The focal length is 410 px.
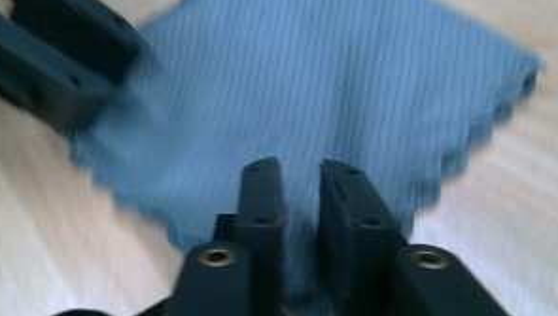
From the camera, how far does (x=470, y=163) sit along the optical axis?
127 mm

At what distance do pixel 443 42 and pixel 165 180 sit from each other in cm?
10.1

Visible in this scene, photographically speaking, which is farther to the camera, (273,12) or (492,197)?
(273,12)

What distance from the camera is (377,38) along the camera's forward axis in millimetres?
140

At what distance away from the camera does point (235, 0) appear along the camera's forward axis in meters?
0.155

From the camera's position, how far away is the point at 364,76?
0.427 feet

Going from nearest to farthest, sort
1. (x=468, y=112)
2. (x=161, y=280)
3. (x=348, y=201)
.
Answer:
(x=348, y=201), (x=161, y=280), (x=468, y=112)

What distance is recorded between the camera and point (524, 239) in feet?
0.369

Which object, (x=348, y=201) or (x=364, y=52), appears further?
(x=364, y=52)

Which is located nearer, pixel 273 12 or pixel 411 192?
pixel 411 192

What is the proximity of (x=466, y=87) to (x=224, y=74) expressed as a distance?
0.251 ft

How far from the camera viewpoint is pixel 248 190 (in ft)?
0.272

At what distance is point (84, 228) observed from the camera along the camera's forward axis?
4.84 inches

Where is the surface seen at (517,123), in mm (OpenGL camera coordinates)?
(76, 11, -134)

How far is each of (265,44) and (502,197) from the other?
0.088 meters

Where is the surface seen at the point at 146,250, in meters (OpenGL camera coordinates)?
(-0.038, -0.027, -0.116)

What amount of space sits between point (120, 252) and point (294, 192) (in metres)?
0.055

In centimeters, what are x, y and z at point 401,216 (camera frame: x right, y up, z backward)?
(3.4, -1.6, -11.5)

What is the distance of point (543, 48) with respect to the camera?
0.495 ft

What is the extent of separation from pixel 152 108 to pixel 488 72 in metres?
0.110

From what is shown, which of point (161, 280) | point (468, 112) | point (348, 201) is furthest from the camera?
point (468, 112)

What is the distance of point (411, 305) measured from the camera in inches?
2.41

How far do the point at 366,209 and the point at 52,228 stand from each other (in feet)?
0.324
